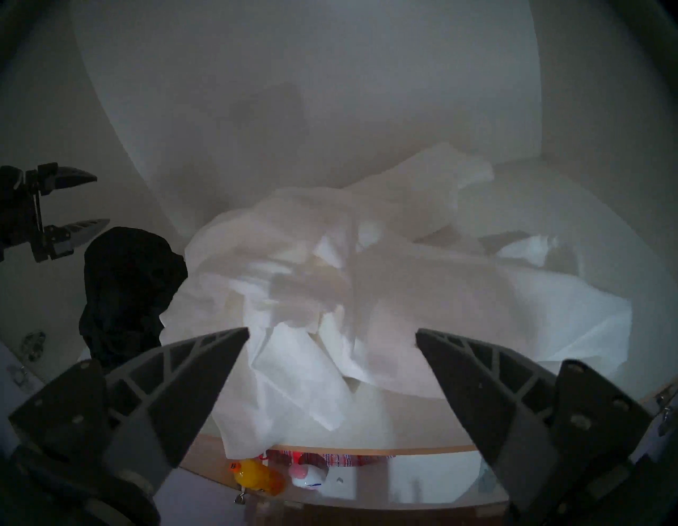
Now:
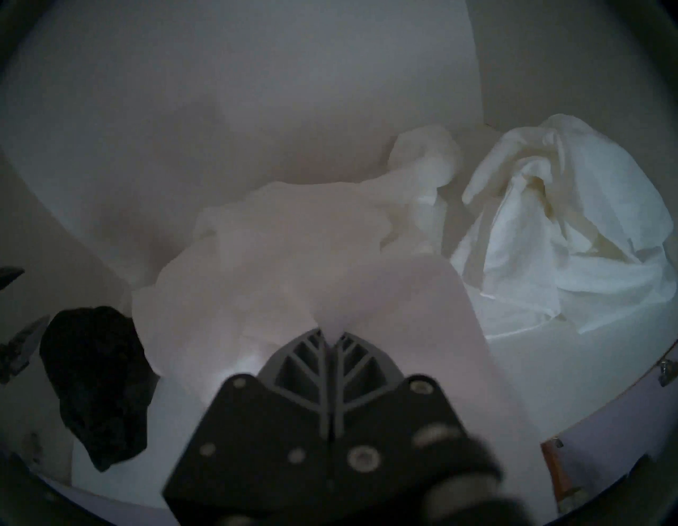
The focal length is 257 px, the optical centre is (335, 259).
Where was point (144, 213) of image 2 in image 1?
[212, 174]
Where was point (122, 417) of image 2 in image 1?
[140, 332]
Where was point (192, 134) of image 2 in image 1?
[272, 113]
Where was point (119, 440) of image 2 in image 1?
[129, 352]
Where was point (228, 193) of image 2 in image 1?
[290, 173]
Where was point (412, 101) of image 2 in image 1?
[474, 124]
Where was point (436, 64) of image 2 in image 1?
[502, 94]
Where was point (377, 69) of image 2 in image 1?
[447, 89]
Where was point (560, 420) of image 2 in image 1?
hidden
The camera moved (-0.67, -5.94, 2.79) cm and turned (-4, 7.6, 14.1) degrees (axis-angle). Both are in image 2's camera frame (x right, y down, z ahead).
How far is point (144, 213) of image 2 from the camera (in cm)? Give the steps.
Same point in image 1: (212, 174)
Lens distortion: too large to triangulate
Depth by eye: about 52.0 cm
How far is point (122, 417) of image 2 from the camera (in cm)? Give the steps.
Same point in image 1: (140, 332)
Lens distortion: too large to triangulate
Depth by eye: about 28.4 cm
